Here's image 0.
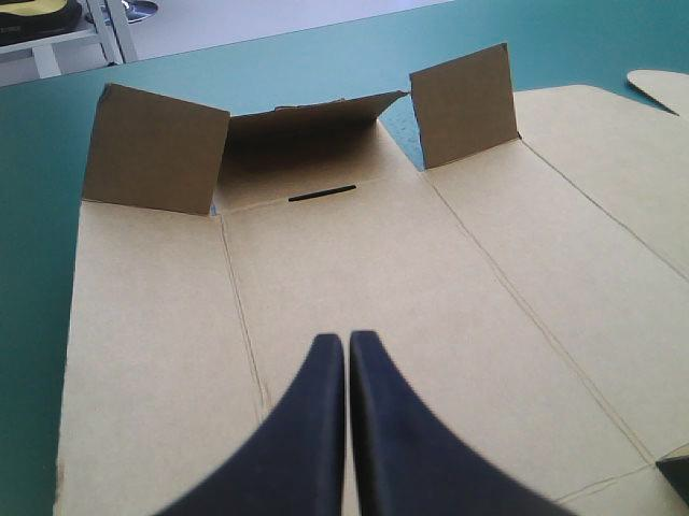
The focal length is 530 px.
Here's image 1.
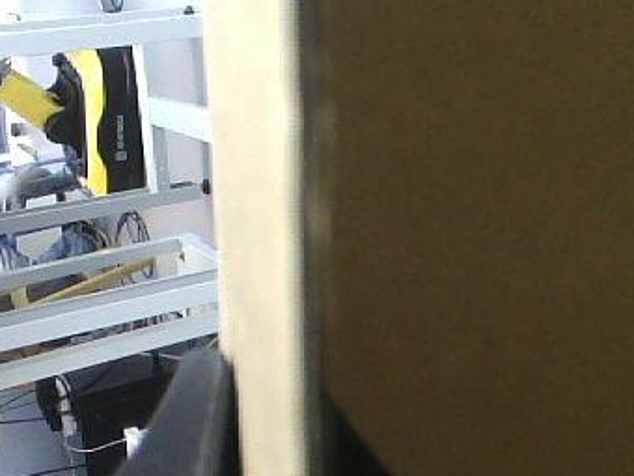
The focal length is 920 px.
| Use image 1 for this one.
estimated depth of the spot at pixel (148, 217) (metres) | 3.698 |
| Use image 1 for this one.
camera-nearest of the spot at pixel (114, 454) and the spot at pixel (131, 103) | spot at pixel (114, 454) |
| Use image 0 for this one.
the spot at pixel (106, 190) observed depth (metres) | 0.404 |
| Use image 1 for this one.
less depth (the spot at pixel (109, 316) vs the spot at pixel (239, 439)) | spot at pixel (239, 439) |
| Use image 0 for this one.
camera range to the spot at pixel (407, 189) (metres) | 0.455 |
